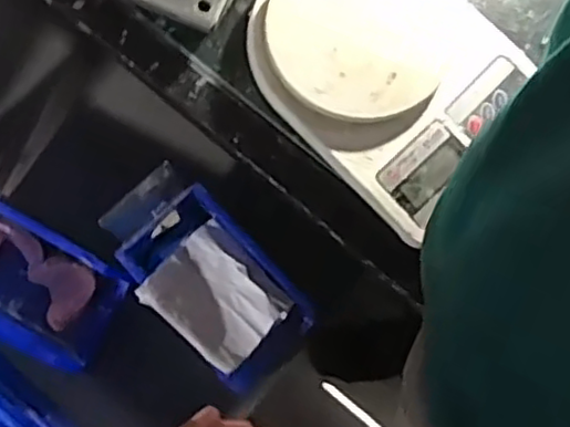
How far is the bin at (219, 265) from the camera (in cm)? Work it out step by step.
Opposite edges: (148, 220), (283, 364)
Physical size ≈ 18.0 cm
Size in pixels = √((283 − 148)² + (364 − 220)²) = 197 px
Focal length ≈ 720 px
Distance = focal length × physical size ÷ size in pixels = 720 × 18.0 ÷ 197 = 65.8 cm
